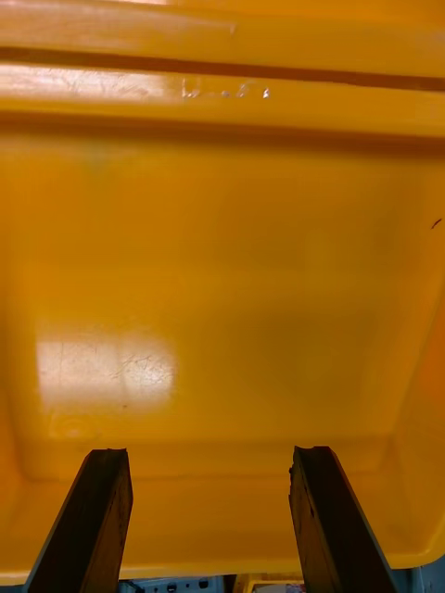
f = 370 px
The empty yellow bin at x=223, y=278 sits 228 mm from the camera.
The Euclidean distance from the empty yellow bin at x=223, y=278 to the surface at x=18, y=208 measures 125 mm.
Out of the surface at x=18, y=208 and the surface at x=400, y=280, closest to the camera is the surface at x=18, y=208.
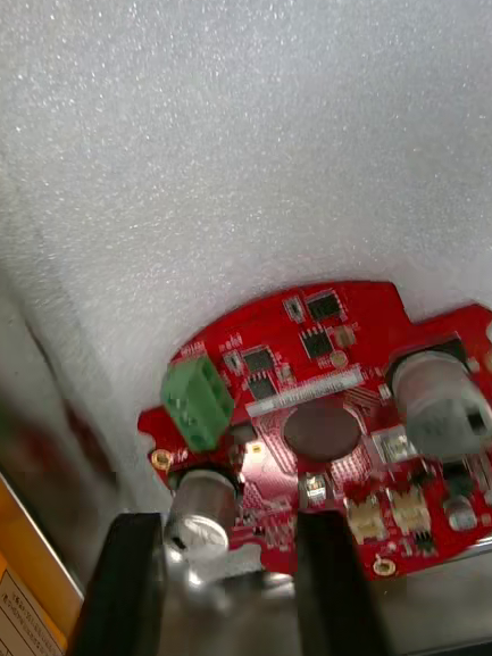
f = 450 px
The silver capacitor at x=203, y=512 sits 103 mm from the camera.
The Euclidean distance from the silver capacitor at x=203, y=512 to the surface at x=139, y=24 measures 100 mm.
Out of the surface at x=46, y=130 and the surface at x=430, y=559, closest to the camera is the surface at x=46, y=130.
